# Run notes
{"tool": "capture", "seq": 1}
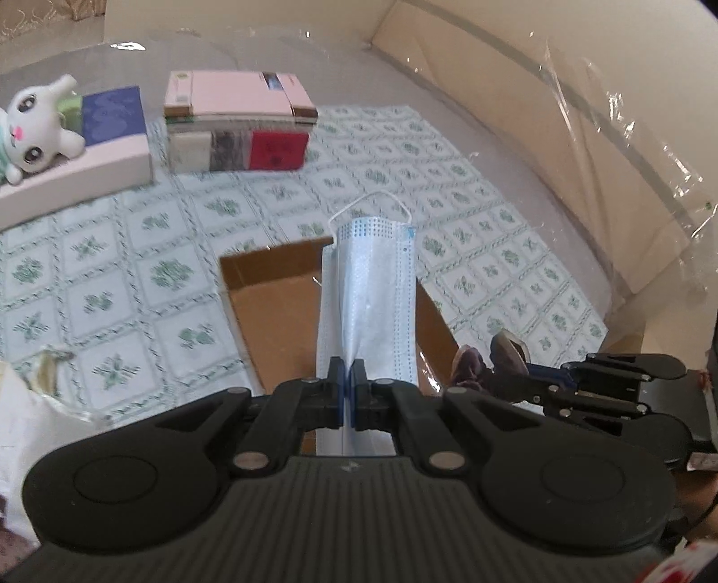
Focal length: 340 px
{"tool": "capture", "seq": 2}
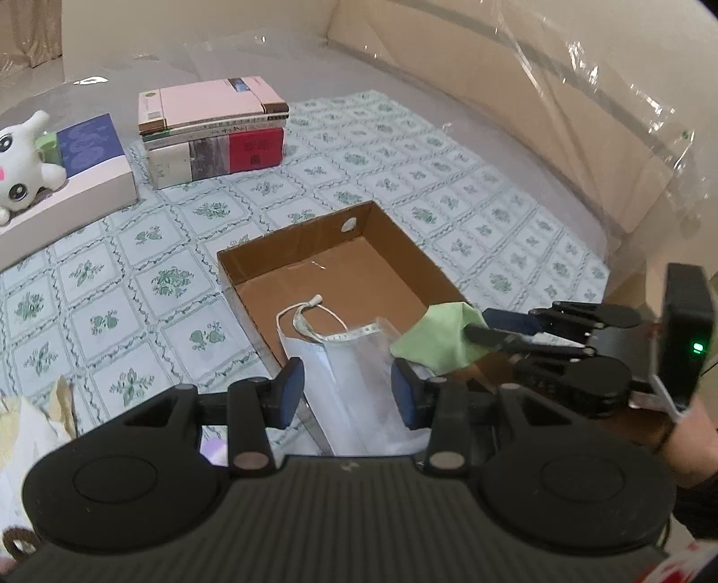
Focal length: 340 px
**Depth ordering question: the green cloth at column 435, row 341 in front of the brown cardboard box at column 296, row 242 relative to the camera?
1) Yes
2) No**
1)

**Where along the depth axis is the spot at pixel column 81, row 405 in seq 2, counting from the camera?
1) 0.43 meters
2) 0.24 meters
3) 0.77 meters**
2)

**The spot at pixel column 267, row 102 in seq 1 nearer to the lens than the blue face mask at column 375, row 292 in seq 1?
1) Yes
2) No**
2)

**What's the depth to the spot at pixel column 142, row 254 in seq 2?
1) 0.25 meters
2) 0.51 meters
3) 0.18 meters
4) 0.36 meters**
4)

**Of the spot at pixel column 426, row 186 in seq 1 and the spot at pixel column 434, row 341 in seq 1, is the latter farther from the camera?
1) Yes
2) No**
2)

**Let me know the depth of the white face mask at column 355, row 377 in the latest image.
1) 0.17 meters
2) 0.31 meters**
2)

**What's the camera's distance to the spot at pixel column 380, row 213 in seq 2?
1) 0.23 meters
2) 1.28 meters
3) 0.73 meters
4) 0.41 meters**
4)

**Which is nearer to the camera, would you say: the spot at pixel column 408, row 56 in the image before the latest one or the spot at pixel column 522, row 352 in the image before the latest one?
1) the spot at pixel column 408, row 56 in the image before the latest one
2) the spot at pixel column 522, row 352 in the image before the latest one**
2)

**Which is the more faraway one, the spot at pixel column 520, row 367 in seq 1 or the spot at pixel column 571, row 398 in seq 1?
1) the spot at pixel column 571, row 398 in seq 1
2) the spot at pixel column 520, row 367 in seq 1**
2)

